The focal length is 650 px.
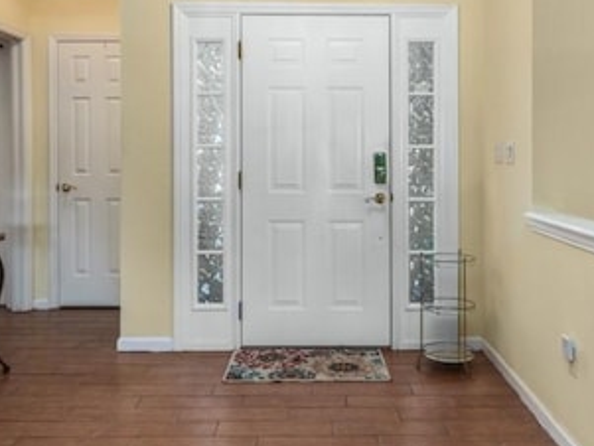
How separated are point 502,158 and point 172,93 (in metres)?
1.89

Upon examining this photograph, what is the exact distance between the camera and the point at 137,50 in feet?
12.1

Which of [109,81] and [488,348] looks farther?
[109,81]

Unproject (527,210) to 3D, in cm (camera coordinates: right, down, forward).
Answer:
(107, -7, 298)

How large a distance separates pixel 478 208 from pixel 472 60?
0.87m

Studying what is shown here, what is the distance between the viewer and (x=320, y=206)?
384cm

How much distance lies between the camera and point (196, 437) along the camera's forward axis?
9.17ft

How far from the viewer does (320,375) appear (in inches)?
137

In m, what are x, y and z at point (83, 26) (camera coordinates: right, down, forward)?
(-1.59, -1.47, 4.70)

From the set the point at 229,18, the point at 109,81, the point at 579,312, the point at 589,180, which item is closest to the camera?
the point at 579,312

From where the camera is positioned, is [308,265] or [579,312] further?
[308,265]

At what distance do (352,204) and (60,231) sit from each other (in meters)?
2.37

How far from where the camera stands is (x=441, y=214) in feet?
12.5

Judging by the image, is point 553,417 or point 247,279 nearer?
point 553,417

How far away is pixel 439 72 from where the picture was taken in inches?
147

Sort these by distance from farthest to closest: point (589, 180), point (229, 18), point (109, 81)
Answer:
1. point (109, 81)
2. point (229, 18)
3. point (589, 180)

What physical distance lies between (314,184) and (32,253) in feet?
7.85

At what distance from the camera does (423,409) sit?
3.05m

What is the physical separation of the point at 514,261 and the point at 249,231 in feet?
4.90

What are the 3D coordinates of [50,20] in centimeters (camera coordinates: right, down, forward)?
(-184, -151, 467)

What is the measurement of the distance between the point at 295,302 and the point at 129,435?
1356 millimetres

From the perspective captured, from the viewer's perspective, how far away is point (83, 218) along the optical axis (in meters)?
4.89

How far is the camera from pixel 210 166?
3832mm
